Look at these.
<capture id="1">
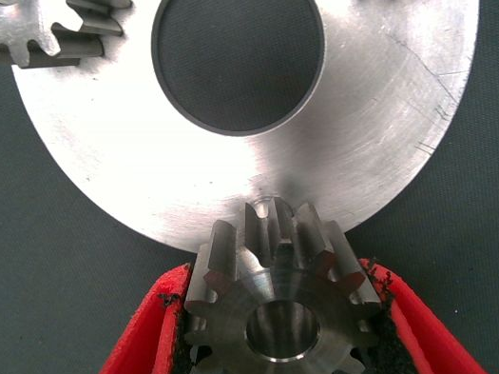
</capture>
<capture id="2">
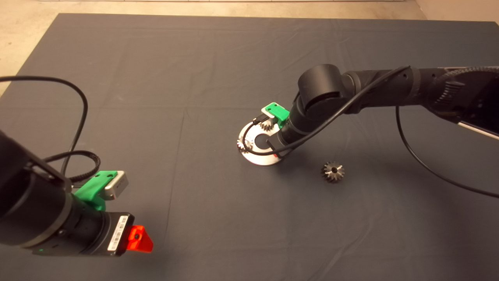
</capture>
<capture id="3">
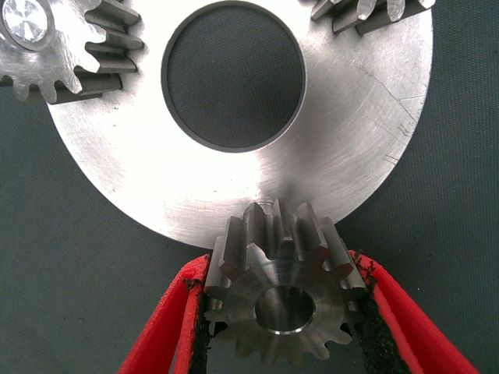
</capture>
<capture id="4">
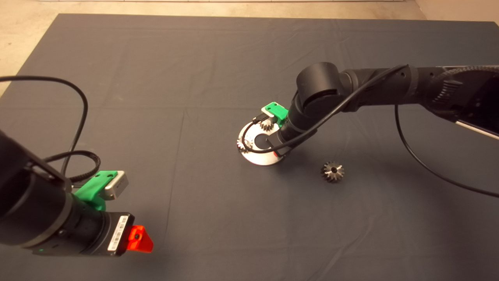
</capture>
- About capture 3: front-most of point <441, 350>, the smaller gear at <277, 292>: point <441, 350>
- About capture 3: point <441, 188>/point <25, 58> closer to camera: point <25, 58>
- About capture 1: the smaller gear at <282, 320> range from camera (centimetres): 8
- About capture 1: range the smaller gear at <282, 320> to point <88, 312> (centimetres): 10
